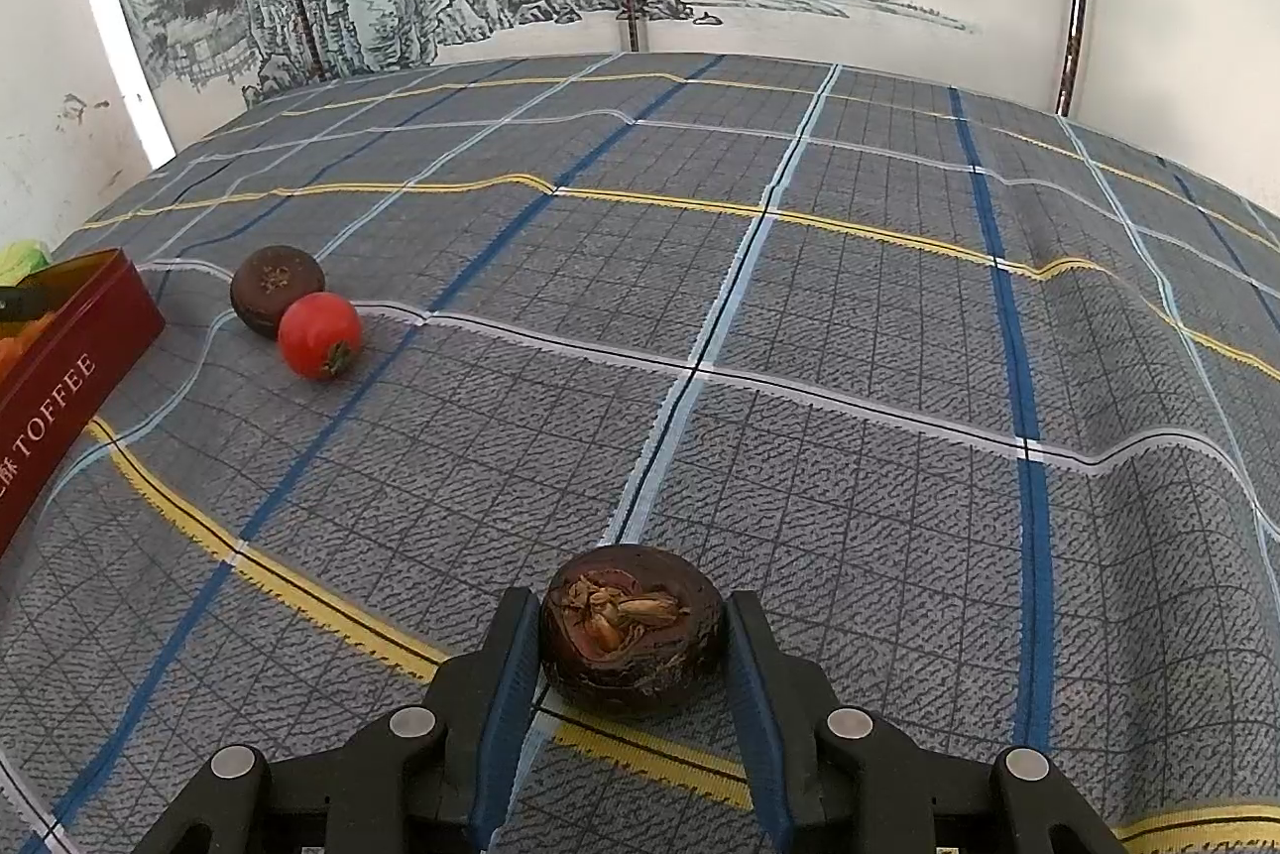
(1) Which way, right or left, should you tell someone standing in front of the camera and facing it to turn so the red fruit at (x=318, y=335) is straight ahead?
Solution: right
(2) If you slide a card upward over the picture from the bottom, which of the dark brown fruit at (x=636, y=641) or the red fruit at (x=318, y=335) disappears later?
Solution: the red fruit
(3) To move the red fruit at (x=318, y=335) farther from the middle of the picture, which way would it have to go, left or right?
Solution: left
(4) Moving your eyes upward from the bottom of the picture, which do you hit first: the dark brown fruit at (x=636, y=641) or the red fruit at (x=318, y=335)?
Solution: the dark brown fruit
